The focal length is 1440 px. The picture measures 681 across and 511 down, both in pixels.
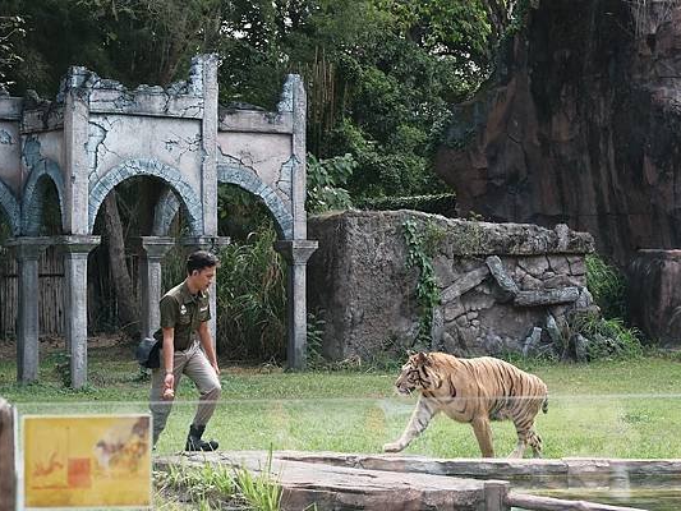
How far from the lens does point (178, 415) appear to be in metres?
10.2

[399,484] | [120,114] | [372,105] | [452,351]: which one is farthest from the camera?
[372,105]

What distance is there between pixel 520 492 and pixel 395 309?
11898 mm

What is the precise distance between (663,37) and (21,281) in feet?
38.5

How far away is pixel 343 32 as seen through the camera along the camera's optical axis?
2772 centimetres

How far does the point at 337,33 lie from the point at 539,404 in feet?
58.5

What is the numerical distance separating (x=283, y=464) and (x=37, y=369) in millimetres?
10166

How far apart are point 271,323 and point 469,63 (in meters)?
18.4

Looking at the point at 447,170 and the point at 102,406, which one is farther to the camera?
the point at 447,170

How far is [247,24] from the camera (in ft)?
92.9

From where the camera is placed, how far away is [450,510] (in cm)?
770

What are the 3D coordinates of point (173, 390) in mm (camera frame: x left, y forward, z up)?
(1150, 9889, -926)

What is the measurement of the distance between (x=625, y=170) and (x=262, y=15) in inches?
282

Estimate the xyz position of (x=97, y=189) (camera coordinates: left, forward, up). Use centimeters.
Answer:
(294, 1745, 80)

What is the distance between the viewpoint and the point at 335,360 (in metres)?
20.2

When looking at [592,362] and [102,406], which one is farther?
[592,362]

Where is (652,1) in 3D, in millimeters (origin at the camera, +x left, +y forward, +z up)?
(-5184, 23944, 4217)

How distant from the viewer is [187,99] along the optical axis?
18.1 meters

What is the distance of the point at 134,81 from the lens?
24261 mm

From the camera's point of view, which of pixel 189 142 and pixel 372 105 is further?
pixel 372 105

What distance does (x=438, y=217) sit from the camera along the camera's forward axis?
69.4 feet

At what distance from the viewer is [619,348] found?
21.5 meters

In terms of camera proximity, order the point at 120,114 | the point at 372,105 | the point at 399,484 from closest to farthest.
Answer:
the point at 399,484, the point at 120,114, the point at 372,105
